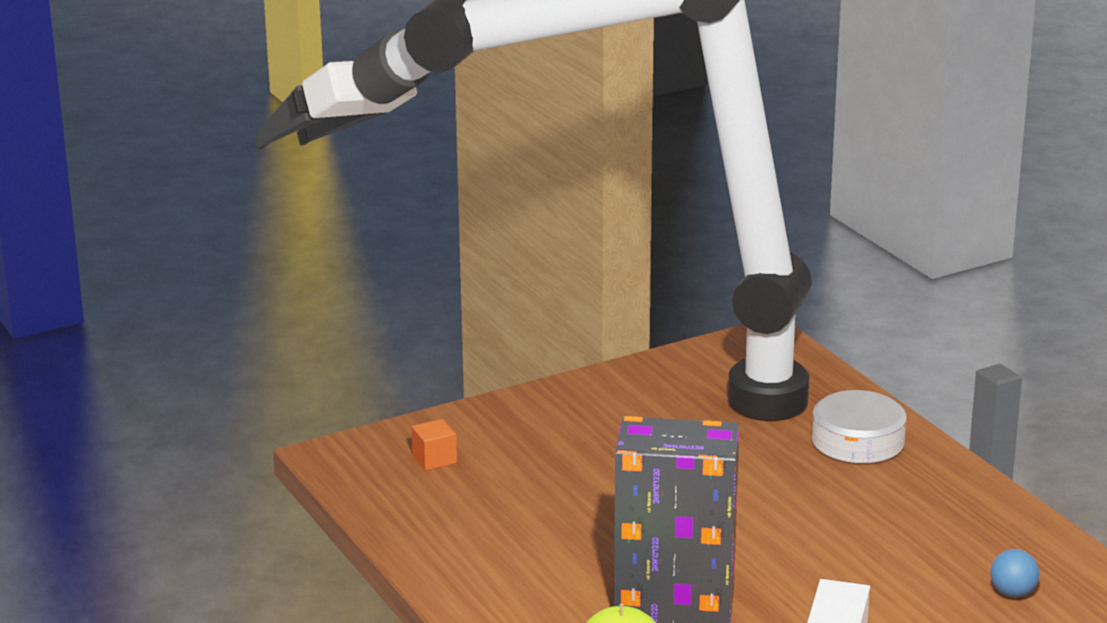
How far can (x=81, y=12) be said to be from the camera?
560.3 cm

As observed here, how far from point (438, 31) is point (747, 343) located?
0.423 m

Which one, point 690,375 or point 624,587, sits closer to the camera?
point 624,587

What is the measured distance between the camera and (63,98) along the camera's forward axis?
5.108 m

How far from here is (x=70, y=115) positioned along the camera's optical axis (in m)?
5.018

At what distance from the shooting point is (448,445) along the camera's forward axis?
6.991 ft

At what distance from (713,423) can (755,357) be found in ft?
1.074

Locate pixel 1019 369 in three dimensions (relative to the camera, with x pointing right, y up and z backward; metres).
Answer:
(0.788, -0.097, -3.968)

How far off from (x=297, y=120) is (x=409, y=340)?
1.876m

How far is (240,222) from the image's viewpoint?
4.520 metres

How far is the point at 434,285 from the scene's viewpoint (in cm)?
427.1

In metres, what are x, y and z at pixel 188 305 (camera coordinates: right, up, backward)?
(-0.653, 0.010, -4.202)

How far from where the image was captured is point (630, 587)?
1.894 metres

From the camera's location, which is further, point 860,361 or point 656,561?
point 860,361

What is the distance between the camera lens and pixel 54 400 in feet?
12.774

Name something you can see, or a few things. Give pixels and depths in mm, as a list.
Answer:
- ball (1014, 573): 1918 mm
- box (676, 518): 1860 mm

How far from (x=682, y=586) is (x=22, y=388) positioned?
89.44 inches
